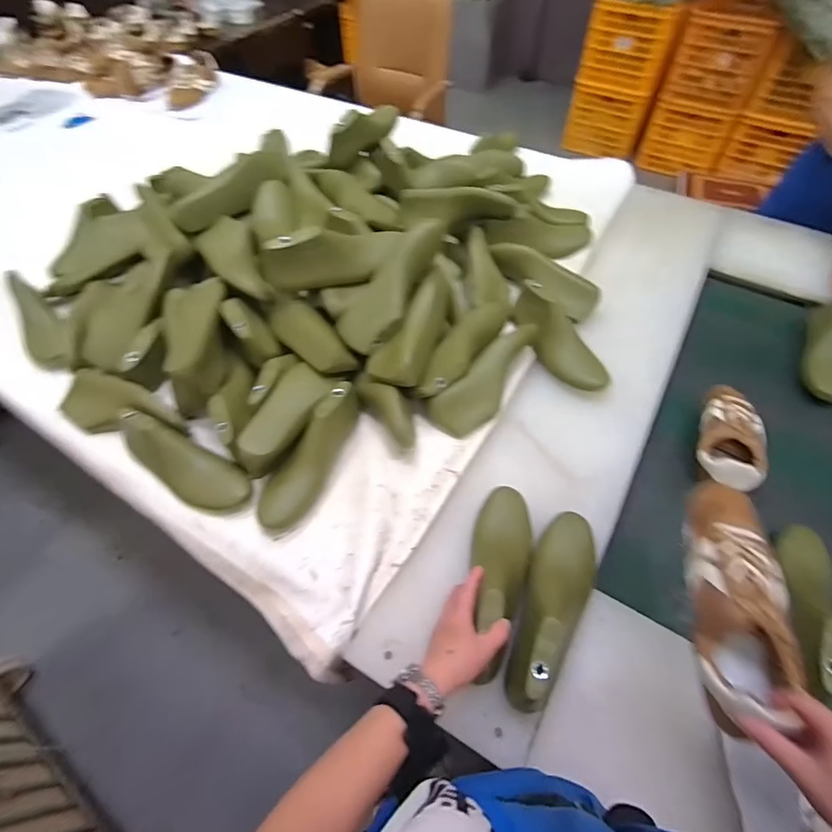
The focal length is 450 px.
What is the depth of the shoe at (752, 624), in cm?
46.3
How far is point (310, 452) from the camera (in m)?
0.67
